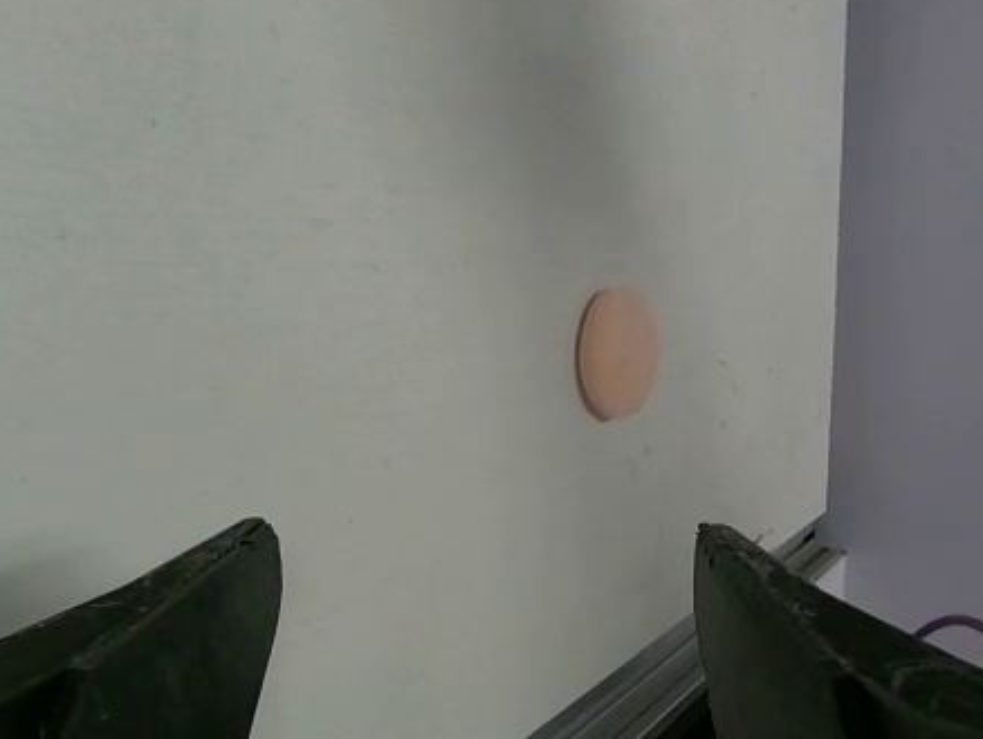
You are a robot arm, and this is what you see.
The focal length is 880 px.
what sideways move puts the gripper in line with the peach round disc?
Answer:
Maybe 5.0cm right.
Could you estimate how far the peach round disc is from the camera?
Answer:
Approximately 39.4cm.
